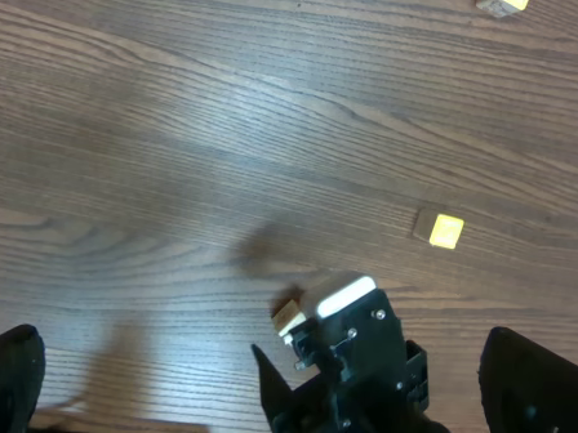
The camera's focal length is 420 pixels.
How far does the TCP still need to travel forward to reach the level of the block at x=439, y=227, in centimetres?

27.5 cm

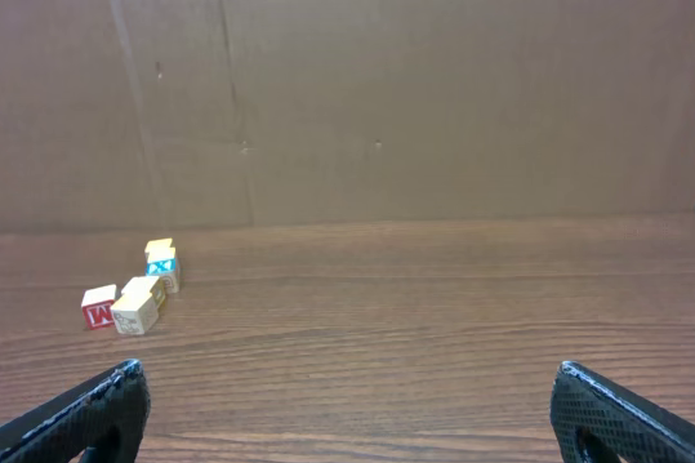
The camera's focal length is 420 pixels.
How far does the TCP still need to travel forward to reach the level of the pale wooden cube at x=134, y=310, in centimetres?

26.1 cm

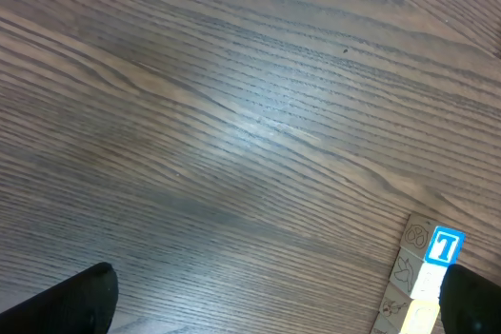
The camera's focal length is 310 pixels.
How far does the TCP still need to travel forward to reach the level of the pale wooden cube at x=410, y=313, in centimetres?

9.6 cm

